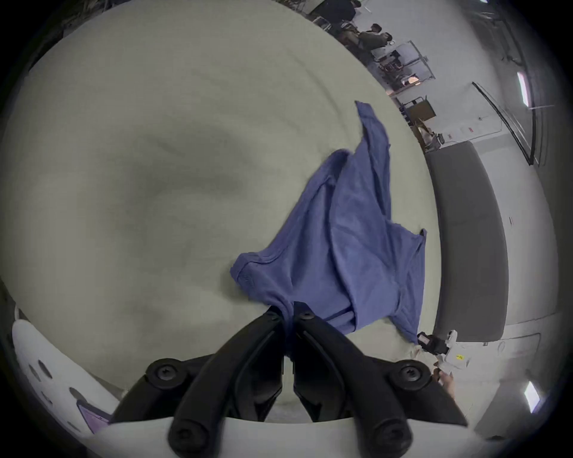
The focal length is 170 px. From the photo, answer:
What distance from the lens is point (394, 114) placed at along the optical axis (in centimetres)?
67.1

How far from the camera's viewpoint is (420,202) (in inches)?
21.27

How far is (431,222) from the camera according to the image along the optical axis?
663mm

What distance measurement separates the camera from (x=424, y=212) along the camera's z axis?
57.8 cm
